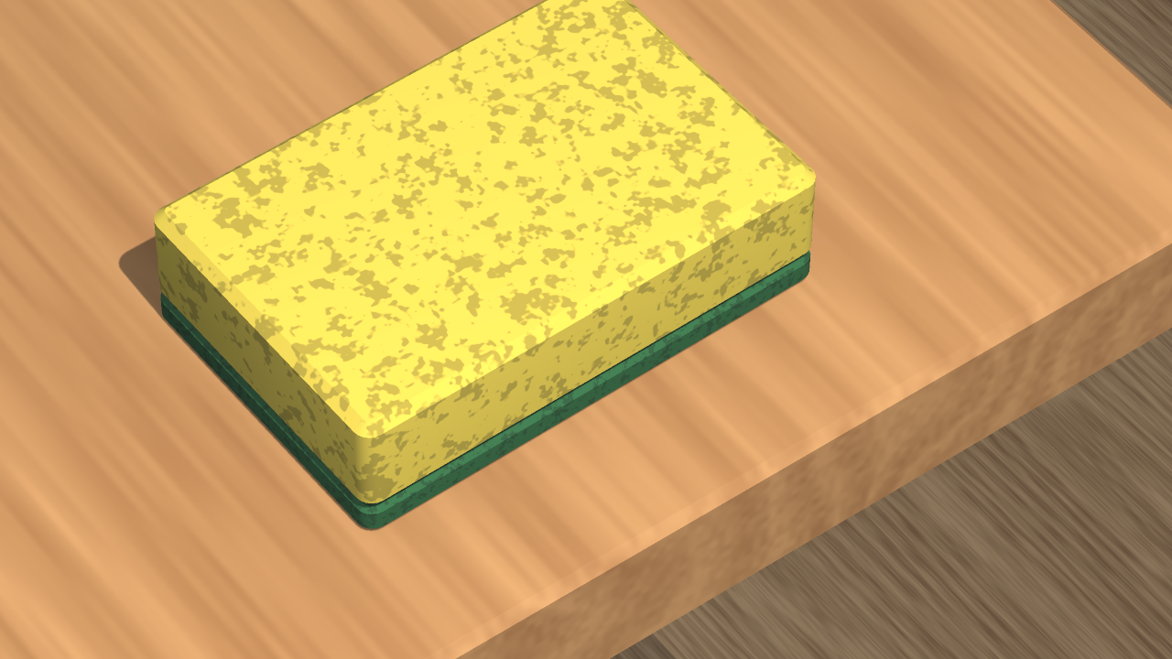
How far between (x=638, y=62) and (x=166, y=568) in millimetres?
128

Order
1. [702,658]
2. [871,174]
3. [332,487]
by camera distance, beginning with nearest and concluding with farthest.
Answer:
[332,487] → [871,174] → [702,658]

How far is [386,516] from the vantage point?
847 mm

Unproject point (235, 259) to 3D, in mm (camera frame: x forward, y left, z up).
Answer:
(853, 61, 12)

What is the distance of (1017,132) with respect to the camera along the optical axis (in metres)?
0.912

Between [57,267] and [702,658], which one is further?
[702,658]

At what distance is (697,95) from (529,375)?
6.6cm

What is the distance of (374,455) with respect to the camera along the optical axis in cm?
83.3

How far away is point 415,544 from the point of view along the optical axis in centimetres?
84.7

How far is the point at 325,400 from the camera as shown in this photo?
834 mm

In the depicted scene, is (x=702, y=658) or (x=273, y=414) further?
(x=702, y=658)

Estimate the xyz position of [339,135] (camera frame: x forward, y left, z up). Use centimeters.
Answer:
(87.2, 4.4, 3.4)

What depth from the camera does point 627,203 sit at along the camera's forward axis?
2.829 ft

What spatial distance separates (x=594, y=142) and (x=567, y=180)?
0.034ft

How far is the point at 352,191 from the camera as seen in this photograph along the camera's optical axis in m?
0.863

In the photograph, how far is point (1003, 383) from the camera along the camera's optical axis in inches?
35.10

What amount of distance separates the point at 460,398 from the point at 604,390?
1.49 inches
